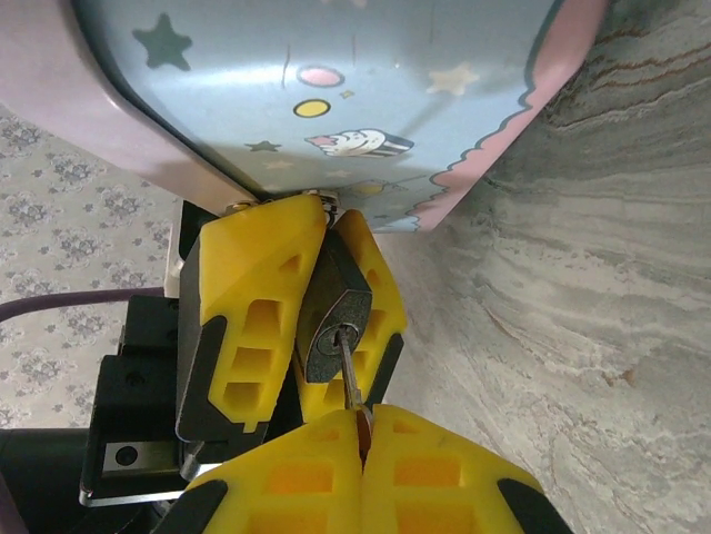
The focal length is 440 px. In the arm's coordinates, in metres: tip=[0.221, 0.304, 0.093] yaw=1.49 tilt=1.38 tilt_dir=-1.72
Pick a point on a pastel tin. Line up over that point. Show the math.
Pastel tin: at (333, 89)
Going straight down, the gripper lands at: (659, 384)
Offset right in the picture ≈ 0.002 m
Offset up in the picture ≈ 0.067 m
Picture right, in the arm's axes = (cos(yaw), sin(yaw)) = (cos(1.49), sin(1.49)) = (0.081, 0.997)
Picture up, in the arm's axes = (-sin(yaw), cos(yaw)) = (-0.997, 0.081)
Move = offset right · picture right + offset up · picture up = 0.002 · (0.081, 0.997) + 0.067 · (-0.997, 0.081) = (-0.067, 0.007) m
New position = tip + move = (0.221, 0.304) + (-0.067, 0.007) = (0.154, 0.311) m
Length of the move = √((-0.067)² + 0.007²) = 0.067 m
Lined up to begin with (within 0.02 m)? 0.067 ≥ 0.02, so no
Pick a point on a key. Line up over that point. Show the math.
Key: at (351, 385)
Going straight down, the gripper lands at: (659, 384)
Offset right in the picture ≈ -0.010 m
Offset up in the picture ≈ 0.004 m
Picture right, in the arm's axes = (cos(yaw), sin(yaw)) = (cos(1.49), sin(1.49)) = (0.081, 0.997)
Picture up, in the arm's axes = (-sin(yaw), cos(yaw)) = (-0.997, 0.081)
Move = offset right · picture right + offset up · picture up = -0.010 · (0.081, 0.997) + 0.004 · (-0.997, 0.081) = (-0.005, -0.010) m
New position = tip + move = (0.221, 0.304) + (-0.005, -0.010) = (0.216, 0.294) m
Length of the move = √((-0.005)² + (-0.010)²) = 0.011 m
Lined up to begin with (within 0.02 m)? 0.011 < 0.02, so yes
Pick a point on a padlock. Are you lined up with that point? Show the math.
Padlock: at (331, 317)
Going straight down, the gripper lands at: (659, 384)
Offset right in the picture ≈ -0.021 m
Offset up in the picture ≈ 0.017 m
Picture right, in the arm's axes = (cos(yaw), sin(yaw)) = (cos(1.49), sin(1.49)) = (0.081, 0.997)
Picture up, in the arm's axes = (-sin(yaw), cos(yaw)) = (-0.997, 0.081)
Move = offset right · picture right + offset up · picture up = -0.021 · (0.081, 0.997) + 0.017 · (-0.997, 0.081) = (-0.019, -0.020) m
New position = tip + move = (0.221, 0.304) + (-0.019, -0.020) = (0.202, 0.284) m
Length of the move = √((-0.019)² + (-0.020)²) = 0.028 m
Lined up (within 0.02 m)? 0.028 ≥ 0.02, so no
